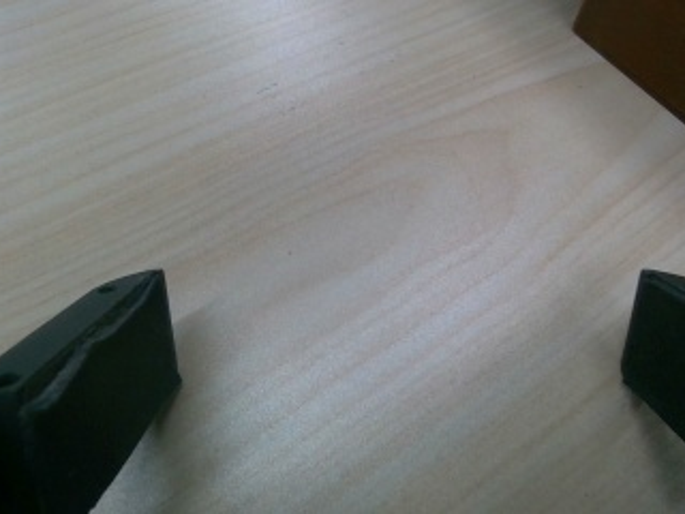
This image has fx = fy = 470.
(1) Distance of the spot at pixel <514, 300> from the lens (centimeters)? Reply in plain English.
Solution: The spot at pixel <514, 300> has a depth from the camera of 10.4 cm.
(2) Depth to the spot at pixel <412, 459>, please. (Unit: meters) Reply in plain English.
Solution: From the lens, the spot at pixel <412, 459> is about 0.091 m away.
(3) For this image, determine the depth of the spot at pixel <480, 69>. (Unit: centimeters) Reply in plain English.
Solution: The spot at pixel <480, 69> has a depth from the camera of 13.7 cm.
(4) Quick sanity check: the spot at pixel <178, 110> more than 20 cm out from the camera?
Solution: No.
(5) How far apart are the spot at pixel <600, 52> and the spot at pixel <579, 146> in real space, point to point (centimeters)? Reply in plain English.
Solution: The 3D distance between the spot at pixel <600, 52> and the spot at pixel <579, 146> comes to 3.9 cm.
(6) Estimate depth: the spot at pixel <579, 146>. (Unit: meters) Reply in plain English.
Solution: Measured from the camera, the spot at pixel <579, 146> is 0.123 m away.
